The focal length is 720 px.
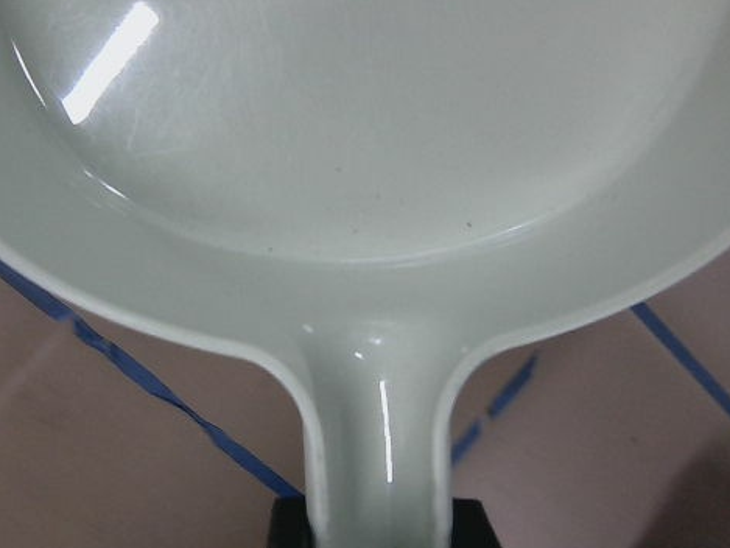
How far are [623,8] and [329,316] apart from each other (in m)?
0.113

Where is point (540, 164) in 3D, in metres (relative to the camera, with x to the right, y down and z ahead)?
(0.048, -0.030, 0.200)

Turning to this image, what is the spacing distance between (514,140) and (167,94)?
96mm

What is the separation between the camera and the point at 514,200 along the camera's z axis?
0.201 metres

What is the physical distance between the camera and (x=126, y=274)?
16.2 centimetres

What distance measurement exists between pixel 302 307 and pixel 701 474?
1.475 ft

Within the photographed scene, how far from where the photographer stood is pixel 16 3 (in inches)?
7.38

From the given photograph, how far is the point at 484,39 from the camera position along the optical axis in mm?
201

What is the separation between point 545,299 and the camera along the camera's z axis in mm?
162

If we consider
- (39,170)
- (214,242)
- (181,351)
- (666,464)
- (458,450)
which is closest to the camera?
(39,170)

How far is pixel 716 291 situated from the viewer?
1.633 feet

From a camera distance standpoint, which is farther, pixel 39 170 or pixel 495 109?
pixel 495 109

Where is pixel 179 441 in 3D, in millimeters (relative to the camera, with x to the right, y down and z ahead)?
(-109, 99, 421)

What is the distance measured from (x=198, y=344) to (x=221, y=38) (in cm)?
9.5

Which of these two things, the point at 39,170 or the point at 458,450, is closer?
the point at 39,170

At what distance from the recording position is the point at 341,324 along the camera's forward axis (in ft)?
0.530

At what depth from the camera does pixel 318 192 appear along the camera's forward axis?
20.3cm

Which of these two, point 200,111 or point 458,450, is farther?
point 458,450

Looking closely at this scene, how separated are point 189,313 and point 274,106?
74 millimetres

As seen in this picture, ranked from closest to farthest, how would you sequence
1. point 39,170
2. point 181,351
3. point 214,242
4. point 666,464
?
1. point 39,170
2. point 214,242
3. point 181,351
4. point 666,464

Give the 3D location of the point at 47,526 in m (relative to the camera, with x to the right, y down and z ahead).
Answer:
(-0.184, 0.147, 0.409)

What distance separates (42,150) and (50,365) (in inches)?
9.69

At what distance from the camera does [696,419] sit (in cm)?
51.0
